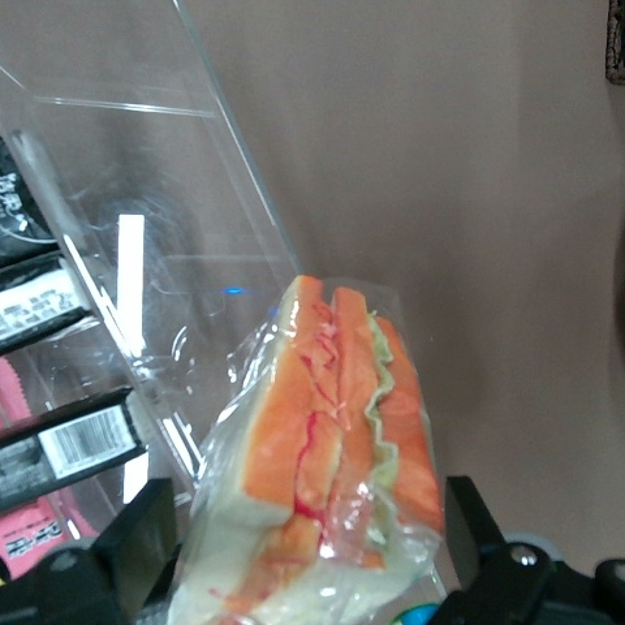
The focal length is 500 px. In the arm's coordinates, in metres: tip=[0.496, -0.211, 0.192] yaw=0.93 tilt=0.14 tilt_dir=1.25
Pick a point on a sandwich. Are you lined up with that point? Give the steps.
Sandwich: at (333, 456)
Going straight down, the gripper lands at: (314, 485)
Gap right in the image ≈ 0.002 m
Gap up in the image ≈ 0.025 m
Image right, in the arm's axes = (cos(yaw), sin(yaw)) = (cos(0.93), sin(0.93)) = (0.598, 0.802)
Image up, in the arm's axes = (-sin(yaw), cos(yaw)) = (-0.802, 0.598)
Move = gap right * image right + gap up * image up = 0.002 * (0.598, 0.802) + 0.025 * (-0.802, 0.598) = (-0.019, 0.017) m
Target = tip + move = (0.496, -0.211) + (-0.019, 0.017) = (0.477, -0.194) m
Distance to move = sqrt((-0.019)^2 + 0.017^2) = 0.025 m
Lined up (within 0.02 m)? 0.025 >= 0.02, so no
